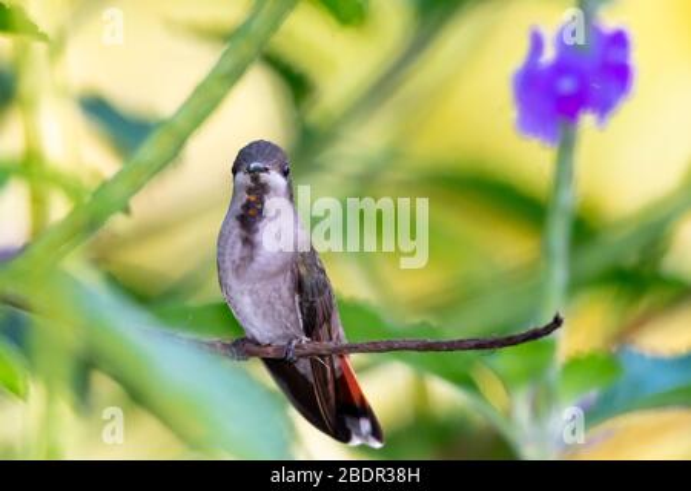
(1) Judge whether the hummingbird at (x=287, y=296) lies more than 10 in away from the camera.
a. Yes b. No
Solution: a
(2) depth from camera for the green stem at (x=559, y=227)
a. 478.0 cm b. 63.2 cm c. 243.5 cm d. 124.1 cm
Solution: b
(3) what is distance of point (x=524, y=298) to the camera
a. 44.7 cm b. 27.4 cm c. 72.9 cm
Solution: c
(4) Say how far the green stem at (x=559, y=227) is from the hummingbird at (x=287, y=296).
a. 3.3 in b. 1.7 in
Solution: a
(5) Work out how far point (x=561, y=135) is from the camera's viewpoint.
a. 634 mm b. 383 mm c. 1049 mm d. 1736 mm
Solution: a
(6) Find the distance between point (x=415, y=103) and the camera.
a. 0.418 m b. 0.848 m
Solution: b
